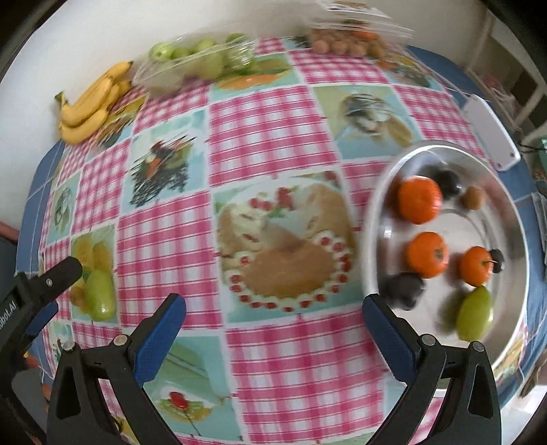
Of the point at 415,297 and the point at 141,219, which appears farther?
the point at 141,219

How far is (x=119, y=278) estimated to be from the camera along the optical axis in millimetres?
176

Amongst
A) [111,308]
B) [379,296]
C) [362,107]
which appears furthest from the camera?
[362,107]

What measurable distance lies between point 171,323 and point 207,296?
0.246 feet

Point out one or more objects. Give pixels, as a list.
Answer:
- metal bowl (512, 218)
- small brown fruit (474, 197)

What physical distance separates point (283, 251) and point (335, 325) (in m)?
0.07

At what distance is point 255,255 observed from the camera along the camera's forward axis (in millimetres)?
166

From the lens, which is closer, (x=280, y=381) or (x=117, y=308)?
(x=280, y=381)

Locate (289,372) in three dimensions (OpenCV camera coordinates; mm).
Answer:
(14, 108, 138)

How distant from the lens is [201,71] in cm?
21.0

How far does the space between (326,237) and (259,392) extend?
13.9cm

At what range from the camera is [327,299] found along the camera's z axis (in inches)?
5.92

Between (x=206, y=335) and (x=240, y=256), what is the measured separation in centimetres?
7.2

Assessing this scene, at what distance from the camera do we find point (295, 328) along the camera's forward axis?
0.484 feet

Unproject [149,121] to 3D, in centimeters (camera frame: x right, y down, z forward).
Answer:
(-17.3, -16.0, 22.6)

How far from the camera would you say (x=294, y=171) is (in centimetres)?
17.9

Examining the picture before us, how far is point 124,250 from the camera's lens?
7.20 inches

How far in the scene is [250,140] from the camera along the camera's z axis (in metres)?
0.19
